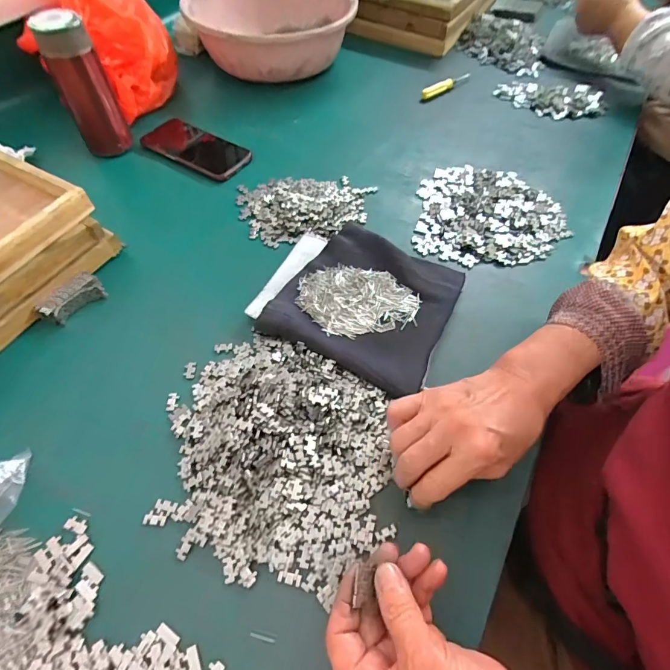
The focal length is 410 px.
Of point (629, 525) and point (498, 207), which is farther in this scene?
point (498, 207)

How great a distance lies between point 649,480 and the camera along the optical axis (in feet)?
0.831

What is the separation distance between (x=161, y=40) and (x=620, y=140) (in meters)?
0.725

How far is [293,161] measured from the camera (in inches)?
27.13

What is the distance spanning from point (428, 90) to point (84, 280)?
59.8 centimetres

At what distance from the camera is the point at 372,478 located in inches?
13.73

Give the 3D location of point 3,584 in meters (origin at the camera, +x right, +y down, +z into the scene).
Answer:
(-0.247, 0.186, 0.302)

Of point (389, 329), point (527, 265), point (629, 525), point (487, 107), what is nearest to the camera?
point (629, 525)

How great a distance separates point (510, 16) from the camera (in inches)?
31.24

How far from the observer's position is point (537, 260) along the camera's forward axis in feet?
1.618

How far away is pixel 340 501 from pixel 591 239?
444 millimetres

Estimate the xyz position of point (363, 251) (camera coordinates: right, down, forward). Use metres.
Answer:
(0.033, -0.098, 0.477)

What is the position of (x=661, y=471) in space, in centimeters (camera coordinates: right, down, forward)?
(19.8, 8.3, 24.6)

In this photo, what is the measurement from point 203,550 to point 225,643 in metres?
0.065

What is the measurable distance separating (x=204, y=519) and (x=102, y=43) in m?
0.691

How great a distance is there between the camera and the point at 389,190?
22.19 inches

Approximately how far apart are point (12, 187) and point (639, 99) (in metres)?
0.908

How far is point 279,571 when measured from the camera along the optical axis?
1.020 ft

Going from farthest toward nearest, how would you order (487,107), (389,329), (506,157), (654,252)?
1. (487,107)
2. (506,157)
3. (389,329)
4. (654,252)

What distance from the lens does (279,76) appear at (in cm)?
68.1

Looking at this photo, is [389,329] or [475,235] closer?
[389,329]

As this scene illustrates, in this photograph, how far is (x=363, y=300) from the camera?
1.443ft

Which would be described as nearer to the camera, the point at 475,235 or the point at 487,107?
the point at 475,235
